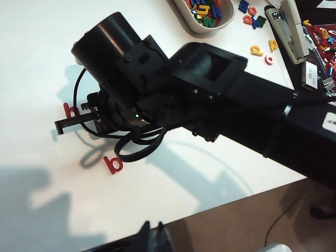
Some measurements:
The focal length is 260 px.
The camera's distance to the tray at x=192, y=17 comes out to 52.0 centimeters.
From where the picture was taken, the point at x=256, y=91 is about 19.8 centimeters away.
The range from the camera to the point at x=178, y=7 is 56.2 centimeters.
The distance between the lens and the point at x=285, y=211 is 146.6 centimeters.
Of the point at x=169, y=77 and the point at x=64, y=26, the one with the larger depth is the point at x=64, y=26.
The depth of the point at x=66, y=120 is 34.4 centimeters.
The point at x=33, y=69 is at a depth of 42.8 centimeters.
